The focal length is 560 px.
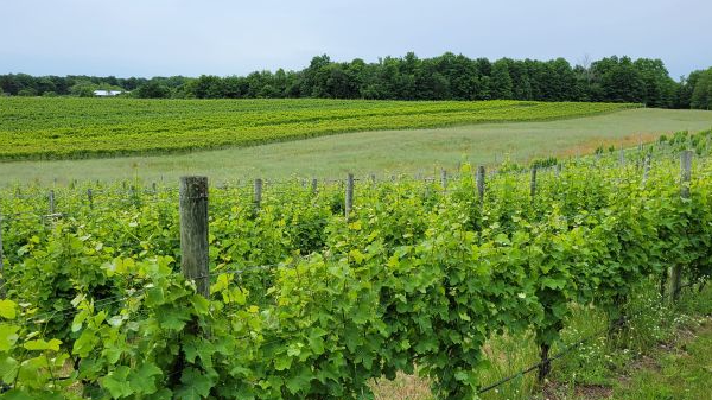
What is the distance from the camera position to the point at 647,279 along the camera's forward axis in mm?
7473

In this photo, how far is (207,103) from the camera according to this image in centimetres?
6873

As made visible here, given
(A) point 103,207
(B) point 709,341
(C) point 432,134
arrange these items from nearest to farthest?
(B) point 709,341
(A) point 103,207
(C) point 432,134

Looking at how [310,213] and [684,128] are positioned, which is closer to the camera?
[310,213]

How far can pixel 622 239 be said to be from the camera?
21.8ft

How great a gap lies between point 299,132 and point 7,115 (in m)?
30.2

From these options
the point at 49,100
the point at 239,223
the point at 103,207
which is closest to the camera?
the point at 239,223

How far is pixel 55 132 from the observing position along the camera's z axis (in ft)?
146

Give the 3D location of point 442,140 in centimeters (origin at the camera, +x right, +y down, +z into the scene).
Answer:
(634, -439, 4187)

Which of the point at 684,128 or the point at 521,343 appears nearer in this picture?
the point at 521,343

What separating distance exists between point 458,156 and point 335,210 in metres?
23.6

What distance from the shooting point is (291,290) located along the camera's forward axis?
141 inches

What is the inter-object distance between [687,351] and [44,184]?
26.9m

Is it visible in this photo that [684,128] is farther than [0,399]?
Yes

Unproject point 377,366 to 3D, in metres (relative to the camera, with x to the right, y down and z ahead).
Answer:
(0.16, 1.21, 4.06)

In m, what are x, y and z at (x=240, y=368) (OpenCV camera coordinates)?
(-0.61, 0.89, 2.91)

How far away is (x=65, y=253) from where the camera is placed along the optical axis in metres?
5.27

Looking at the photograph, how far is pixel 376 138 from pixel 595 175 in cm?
3361

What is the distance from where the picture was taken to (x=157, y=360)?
110 inches

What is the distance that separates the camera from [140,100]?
2760 inches

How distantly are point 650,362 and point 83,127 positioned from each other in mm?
50041

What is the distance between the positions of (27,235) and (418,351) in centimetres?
712

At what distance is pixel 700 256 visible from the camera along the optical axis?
27.1 ft
